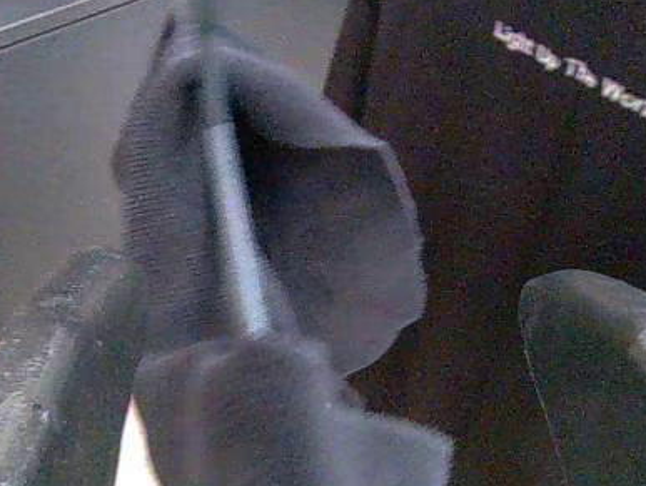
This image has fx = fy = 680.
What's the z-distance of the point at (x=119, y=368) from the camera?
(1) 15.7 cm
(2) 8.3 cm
(2)
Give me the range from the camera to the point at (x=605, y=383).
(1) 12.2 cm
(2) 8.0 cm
(2)
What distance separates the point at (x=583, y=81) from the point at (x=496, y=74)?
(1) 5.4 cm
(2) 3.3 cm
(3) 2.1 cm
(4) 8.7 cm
(1)
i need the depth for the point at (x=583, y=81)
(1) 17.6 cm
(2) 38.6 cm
(2)
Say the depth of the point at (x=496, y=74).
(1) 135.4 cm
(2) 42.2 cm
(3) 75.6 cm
(2)
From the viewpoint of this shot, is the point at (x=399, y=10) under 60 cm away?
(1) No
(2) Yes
(2)
